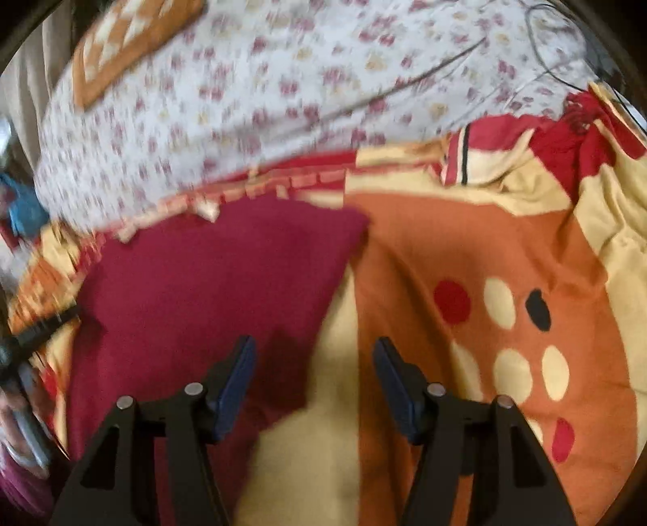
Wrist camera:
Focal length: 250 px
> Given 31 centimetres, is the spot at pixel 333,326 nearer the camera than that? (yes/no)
Yes.
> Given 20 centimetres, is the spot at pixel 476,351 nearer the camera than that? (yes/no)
Yes.
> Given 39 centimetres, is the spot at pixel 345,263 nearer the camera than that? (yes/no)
Yes.
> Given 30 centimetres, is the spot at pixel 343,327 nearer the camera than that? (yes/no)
Yes.
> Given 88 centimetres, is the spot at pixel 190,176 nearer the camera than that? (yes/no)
Yes.
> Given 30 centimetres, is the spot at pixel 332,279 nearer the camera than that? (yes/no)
Yes.
